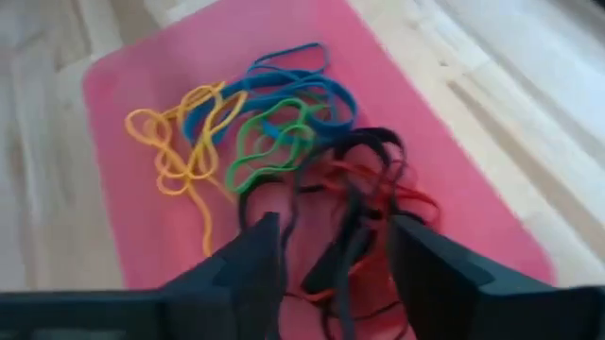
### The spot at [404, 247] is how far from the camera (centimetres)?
8.9 centimetres

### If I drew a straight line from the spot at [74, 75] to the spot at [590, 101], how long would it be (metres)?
0.451 metres

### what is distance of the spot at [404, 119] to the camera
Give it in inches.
9.3 inches

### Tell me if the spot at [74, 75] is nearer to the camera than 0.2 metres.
nope

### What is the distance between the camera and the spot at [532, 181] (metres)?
0.207 metres

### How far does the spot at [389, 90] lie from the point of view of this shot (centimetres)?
24.5 centimetres

